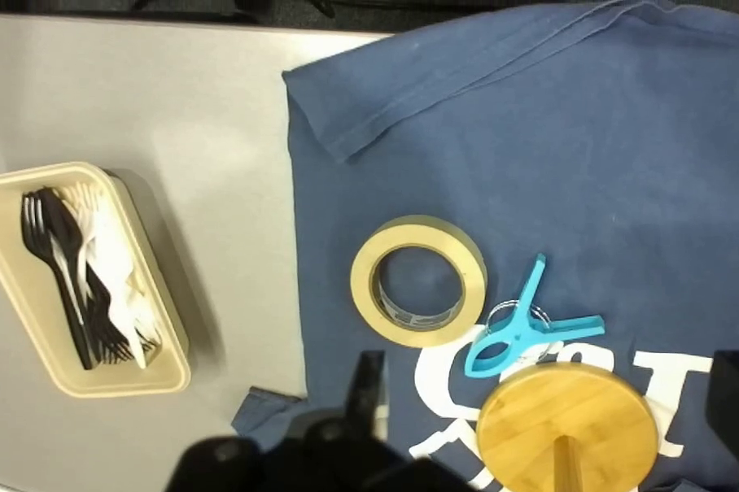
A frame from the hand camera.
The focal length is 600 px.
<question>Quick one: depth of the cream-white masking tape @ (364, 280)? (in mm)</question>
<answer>504</answer>
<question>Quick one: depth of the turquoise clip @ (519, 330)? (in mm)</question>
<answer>493</answer>
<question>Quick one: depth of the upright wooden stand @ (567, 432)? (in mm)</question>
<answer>549</answer>
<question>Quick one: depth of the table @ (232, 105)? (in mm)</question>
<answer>470</answer>
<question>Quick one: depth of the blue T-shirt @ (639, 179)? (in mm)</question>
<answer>447</answer>
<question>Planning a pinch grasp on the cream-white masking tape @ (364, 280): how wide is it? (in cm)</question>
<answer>11.5</answer>
